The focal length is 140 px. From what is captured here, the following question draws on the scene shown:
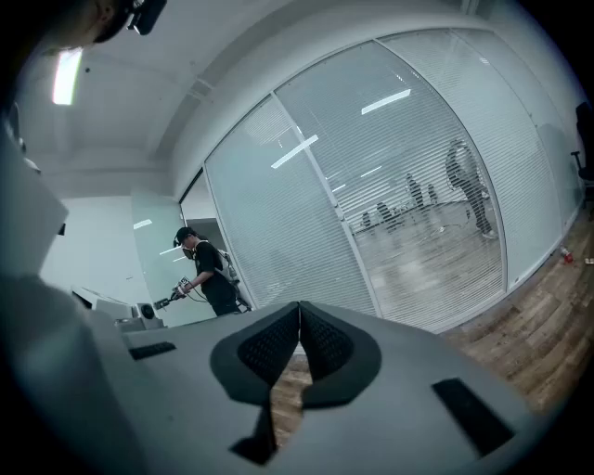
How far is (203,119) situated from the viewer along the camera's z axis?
1.420m

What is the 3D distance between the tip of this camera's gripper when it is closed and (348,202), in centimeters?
89.6

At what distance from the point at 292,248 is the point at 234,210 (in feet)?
2.408

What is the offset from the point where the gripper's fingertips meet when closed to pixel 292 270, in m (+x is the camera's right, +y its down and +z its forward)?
(-0.033, 0.239, 1.037)

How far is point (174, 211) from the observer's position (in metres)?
1.890

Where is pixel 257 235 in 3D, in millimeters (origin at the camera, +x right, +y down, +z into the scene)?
(-365, -2, 1248)

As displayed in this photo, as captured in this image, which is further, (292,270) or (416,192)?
(292,270)

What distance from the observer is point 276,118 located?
3.341ft

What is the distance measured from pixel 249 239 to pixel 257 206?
1.087ft

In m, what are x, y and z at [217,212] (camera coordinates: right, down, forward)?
(-0.896, -0.252, 1.438)

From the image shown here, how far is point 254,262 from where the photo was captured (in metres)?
1.309

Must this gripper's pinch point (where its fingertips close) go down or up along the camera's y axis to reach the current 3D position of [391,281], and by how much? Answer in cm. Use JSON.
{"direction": "down", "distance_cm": 26.0}

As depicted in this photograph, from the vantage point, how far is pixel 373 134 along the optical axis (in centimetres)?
74.8

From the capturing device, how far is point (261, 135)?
1.104 metres

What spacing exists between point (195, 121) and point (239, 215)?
6.186ft

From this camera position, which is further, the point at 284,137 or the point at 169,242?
the point at 169,242

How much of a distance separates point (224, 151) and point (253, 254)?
3.910ft

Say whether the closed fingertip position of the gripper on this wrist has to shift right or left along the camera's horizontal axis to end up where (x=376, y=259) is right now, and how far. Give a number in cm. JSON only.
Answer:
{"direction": "right", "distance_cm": 52.9}

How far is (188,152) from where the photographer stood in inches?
63.58

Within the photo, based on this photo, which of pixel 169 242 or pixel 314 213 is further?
pixel 169 242

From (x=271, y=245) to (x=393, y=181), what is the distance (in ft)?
3.385

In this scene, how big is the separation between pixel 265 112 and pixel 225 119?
0.608 m

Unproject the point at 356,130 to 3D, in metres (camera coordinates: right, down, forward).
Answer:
(0.406, -0.721, 0.787)

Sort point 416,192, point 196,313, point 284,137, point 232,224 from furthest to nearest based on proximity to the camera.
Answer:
point 196,313 > point 232,224 > point 284,137 > point 416,192

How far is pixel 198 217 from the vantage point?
95.80 inches

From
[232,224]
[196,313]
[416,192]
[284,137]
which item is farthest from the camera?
[196,313]

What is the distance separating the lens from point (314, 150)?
3.063 feet
